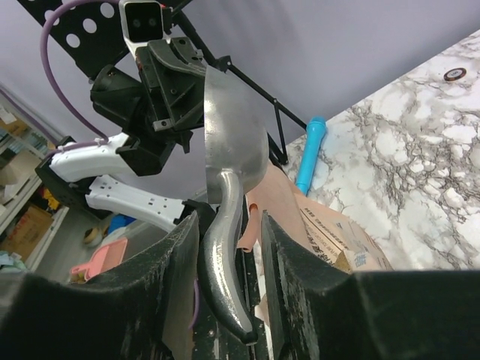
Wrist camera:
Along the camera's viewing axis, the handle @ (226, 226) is 13.6cm out.
